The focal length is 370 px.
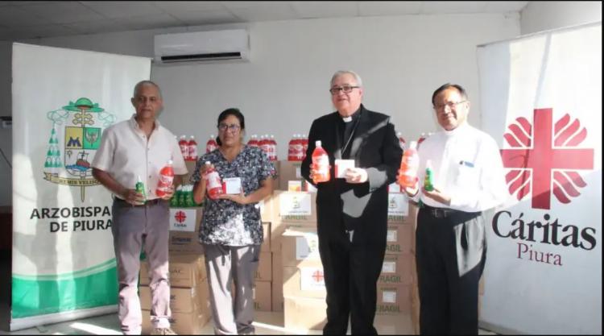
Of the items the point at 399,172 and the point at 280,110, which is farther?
the point at 280,110

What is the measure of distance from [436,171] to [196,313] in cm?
172

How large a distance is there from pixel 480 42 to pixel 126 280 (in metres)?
3.58

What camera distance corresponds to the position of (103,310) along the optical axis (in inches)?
105

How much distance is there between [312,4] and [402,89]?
189 cm

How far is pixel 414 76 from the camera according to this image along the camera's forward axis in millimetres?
3641

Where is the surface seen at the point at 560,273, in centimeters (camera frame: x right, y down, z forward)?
(150, 61, 212)

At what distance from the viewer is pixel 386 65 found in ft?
12.0

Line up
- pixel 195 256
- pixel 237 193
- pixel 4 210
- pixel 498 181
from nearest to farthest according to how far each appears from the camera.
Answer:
pixel 498 181 < pixel 237 193 < pixel 195 256 < pixel 4 210

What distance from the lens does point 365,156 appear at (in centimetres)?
177

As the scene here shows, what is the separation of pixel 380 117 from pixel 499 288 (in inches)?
58.3

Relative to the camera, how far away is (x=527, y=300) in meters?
2.25

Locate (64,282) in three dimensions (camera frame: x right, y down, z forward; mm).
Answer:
(-1679, 807, 2578)

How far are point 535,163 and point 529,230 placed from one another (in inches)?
16.4

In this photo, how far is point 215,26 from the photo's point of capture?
3.93 meters

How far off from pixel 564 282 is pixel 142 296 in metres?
2.53

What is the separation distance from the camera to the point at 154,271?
2080 millimetres

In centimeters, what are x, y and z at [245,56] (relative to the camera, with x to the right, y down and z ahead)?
(-60, -117, 383)

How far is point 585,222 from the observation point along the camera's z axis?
80.9 inches

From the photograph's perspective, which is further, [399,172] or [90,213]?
[90,213]

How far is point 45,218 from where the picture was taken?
250 cm

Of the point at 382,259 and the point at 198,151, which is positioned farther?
the point at 198,151

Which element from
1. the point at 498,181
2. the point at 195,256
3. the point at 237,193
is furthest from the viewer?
the point at 195,256
